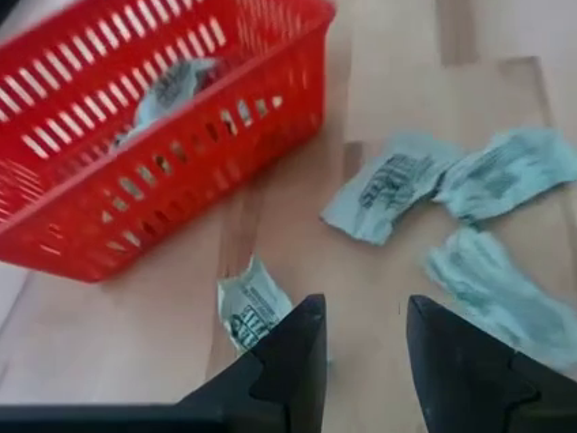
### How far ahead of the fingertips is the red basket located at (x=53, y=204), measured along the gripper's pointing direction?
3.7 centimeters

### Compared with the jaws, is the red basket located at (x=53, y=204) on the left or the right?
left

